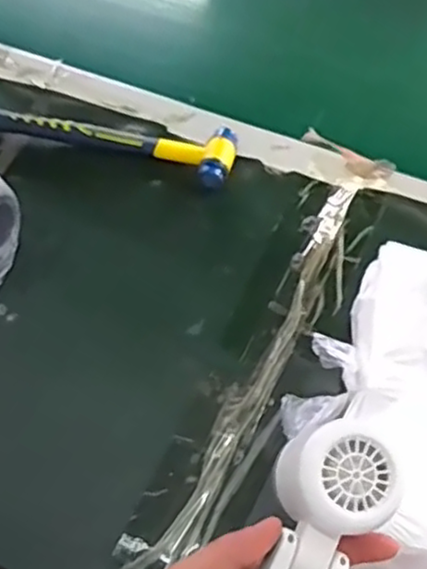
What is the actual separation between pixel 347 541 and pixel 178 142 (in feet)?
1.33

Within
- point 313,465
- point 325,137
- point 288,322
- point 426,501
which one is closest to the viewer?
point 313,465

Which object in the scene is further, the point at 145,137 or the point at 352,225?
the point at 145,137

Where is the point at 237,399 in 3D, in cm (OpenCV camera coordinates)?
(1.9, 8.8, 51.2)

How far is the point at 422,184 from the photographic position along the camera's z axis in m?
0.62

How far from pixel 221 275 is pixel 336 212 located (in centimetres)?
11.3

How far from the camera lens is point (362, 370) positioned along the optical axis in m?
0.46

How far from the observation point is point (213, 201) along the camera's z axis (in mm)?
624

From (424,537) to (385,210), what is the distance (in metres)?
0.29

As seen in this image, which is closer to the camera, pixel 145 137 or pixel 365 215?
pixel 365 215

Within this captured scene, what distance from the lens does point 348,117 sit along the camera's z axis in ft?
2.19

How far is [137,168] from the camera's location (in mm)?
634

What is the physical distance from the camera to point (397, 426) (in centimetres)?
43.3

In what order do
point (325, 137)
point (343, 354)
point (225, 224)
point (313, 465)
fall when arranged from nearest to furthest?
point (313, 465) → point (343, 354) → point (225, 224) → point (325, 137)

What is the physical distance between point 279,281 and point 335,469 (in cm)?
26.4

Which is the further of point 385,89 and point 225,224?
point 385,89

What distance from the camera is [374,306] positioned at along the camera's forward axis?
1.566 feet

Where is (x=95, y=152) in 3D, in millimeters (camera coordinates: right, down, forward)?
(-105, -115, 649)

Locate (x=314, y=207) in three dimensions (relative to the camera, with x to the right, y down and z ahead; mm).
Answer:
(89, -65, 608)

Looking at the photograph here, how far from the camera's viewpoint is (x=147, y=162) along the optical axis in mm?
635

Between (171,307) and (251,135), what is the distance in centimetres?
18.6

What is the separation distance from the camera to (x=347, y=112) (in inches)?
26.31
